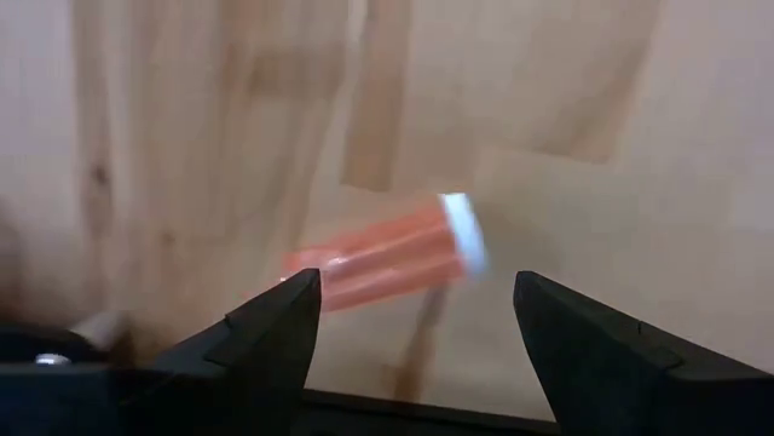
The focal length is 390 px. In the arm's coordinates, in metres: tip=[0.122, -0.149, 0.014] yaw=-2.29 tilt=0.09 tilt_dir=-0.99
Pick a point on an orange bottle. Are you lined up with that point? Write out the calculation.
Orange bottle: pixel (420, 250)
Going straight down, the gripper lands at: (415, 249)
Gap right in the image ≈ 0.002 m
Gap up in the image ≈ -0.001 m
Image right, in the arm's axes = (cos(yaw), sin(yaw)) = (cos(-2.29), sin(-2.29)) = (-0.659, -0.752)
Image up, in the arm's axes = (-sin(yaw), cos(yaw)) = (0.752, -0.659)
Move = gap right · image right + gap up · image up = 0.002 · (-0.659, -0.752) + (-0.001) · (0.752, -0.659) = (-0.002, -0.001) m
Target = tip + move = (0.122, -0.149) + (-0.002, -0.001) = (0.120, -0.150) m
Distance to move = √((-0.002)² + (-0.001)²) = 0.002 m
Lined up (within 0.02 m)? 0.002 < 0.02, so yes
